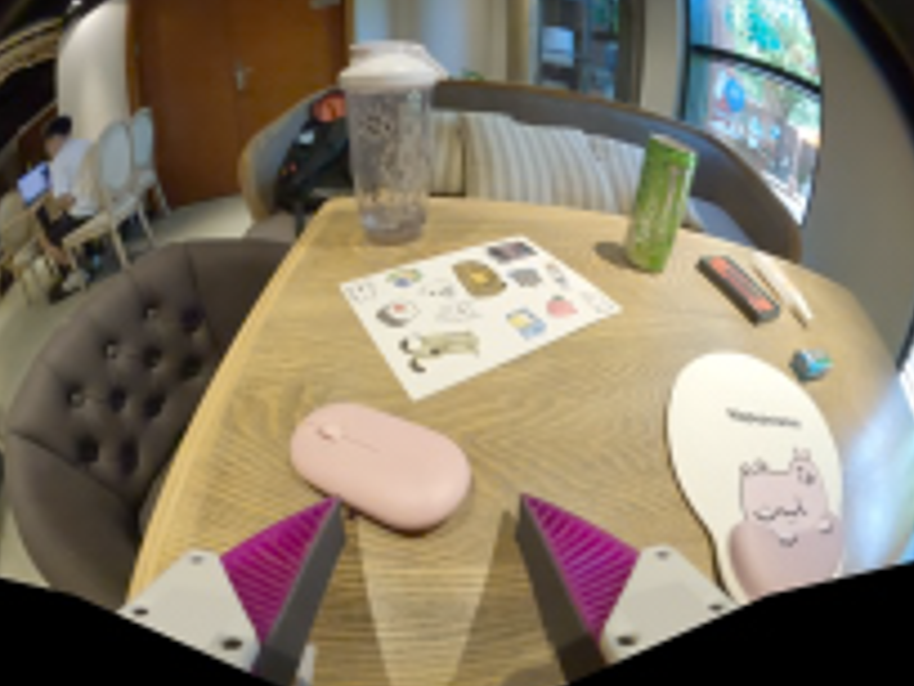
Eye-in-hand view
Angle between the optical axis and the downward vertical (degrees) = 47
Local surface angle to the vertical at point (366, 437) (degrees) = 81
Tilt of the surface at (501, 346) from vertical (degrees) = 90
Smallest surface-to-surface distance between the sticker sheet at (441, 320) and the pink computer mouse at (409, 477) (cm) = 4.1
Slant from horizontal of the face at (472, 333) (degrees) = 0
